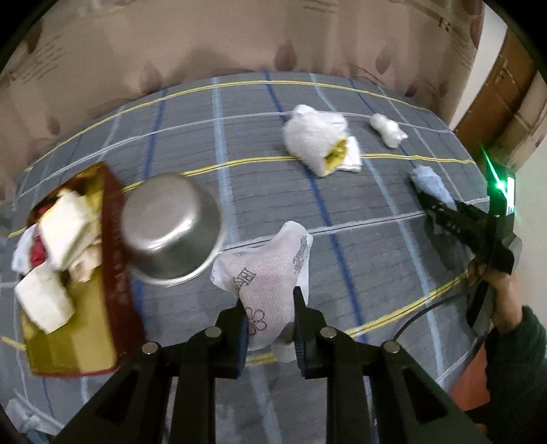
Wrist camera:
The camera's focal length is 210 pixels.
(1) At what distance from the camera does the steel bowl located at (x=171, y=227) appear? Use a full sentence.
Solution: The range from the camera to the steel bowl located at (x=171, y=227) is 167 mm.
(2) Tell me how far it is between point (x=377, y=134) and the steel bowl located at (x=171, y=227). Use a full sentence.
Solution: Taking depth into account, point (x=377, y=134) and the steel bowl located at (x=171, y=227) are 358 mm apart.
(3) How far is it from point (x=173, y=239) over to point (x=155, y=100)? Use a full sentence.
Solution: distance from point (x=173, y=239) to point (x=155, y=100) is roughly 338 mm
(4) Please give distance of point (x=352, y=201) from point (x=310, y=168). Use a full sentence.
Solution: The straight-line distance between point (x=352, y=201) and point (x=310, y=168) is 66 mm.
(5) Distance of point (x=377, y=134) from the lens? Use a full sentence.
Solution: Measured from the camera, point (x=377, y=134) is 309 mm away.
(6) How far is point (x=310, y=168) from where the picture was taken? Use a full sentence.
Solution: The camera sees point (x=310, y=168) at a depth of 246 mm.
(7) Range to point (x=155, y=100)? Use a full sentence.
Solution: The photo places point (x=155, y=100) at a depth of 306 mm.
